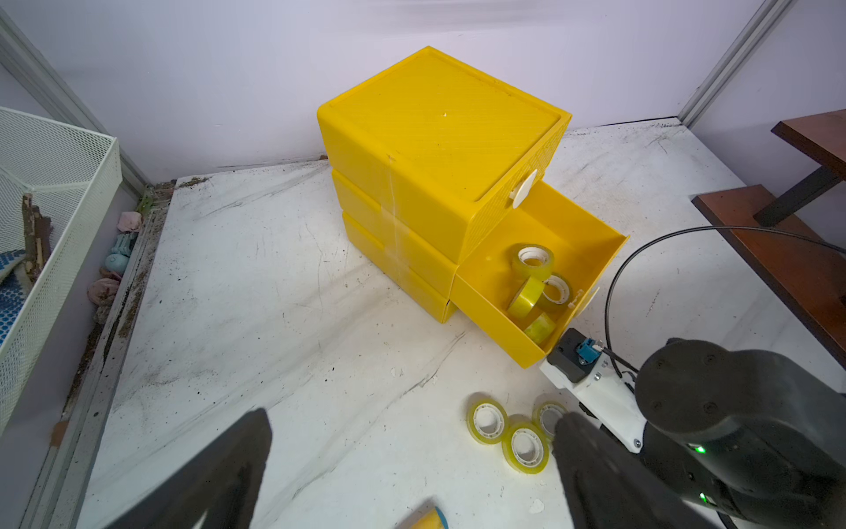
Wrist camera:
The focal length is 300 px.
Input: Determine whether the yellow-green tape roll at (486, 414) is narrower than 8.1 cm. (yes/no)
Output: Yes
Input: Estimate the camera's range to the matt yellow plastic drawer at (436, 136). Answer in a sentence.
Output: Measured from the camera, the matt yellow plastic drawer at (436, 136) is 29.6 cm away.
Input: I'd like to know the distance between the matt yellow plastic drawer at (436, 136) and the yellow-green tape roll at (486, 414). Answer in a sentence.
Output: The segment joining the matt yellow plastic drawer at (436, 136) and the yellow-green tape roll at (486, 414) has a length of 31.1 cm.
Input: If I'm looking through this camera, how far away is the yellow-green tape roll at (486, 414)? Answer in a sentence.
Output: The camera sees the yellow-green tape roll at (486, 414) at a depth of 37.0 cm.
